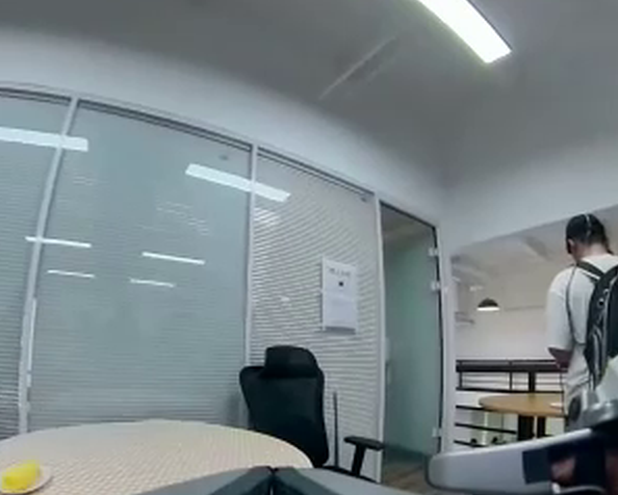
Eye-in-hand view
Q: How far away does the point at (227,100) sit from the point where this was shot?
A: Roughly 1.98 metres from the viewpoint.
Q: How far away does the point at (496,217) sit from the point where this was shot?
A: Roughly 2.79 metres from the viewpoint.
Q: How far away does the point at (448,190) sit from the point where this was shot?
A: Roughly 3.30 metres from the viewpoint.
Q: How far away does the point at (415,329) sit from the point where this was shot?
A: Roughly 2.79 metres from the viewpoint.
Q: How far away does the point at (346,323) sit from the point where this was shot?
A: Roughly 2.03 metres from the viewpoint.
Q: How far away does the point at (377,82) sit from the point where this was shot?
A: Roughly 3.01 metres from the viewpoint.
